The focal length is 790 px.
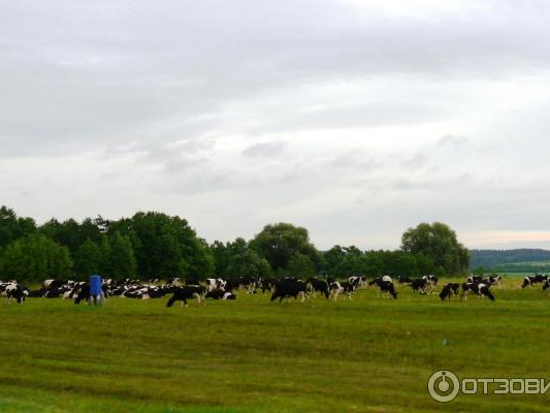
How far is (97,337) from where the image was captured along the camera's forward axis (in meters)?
35.6

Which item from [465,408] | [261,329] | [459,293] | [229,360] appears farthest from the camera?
[459,293]

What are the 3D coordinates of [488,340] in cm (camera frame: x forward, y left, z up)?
(3172, -854, -534)

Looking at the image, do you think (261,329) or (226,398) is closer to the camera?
(226,398)

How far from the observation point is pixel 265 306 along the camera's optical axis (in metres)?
48.8

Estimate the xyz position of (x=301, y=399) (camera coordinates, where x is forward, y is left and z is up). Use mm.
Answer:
(21252, -719, -5158)

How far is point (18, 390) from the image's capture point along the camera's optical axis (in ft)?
77.5

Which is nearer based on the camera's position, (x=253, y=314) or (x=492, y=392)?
(x=492, y=392)

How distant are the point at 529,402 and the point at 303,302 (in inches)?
1184

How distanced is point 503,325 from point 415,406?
632 inches

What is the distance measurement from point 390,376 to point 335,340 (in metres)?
8.12

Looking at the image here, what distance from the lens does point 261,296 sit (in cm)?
6253

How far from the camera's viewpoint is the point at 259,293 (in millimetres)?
70496

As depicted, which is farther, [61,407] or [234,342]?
[234,342]

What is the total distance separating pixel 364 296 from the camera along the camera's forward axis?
5880cm

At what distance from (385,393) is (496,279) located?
51300 millimetres

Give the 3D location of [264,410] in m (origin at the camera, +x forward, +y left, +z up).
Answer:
(19.73, 0.26, -5.07)

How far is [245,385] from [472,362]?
852 centimetres

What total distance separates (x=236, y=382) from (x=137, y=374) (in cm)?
365

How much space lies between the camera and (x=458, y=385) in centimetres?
2325

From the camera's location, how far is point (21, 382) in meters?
25.0

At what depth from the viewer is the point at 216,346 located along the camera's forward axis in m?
32.5

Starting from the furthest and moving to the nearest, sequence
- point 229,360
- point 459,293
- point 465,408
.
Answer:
point 459,293 → point 229,360 → point 465,408
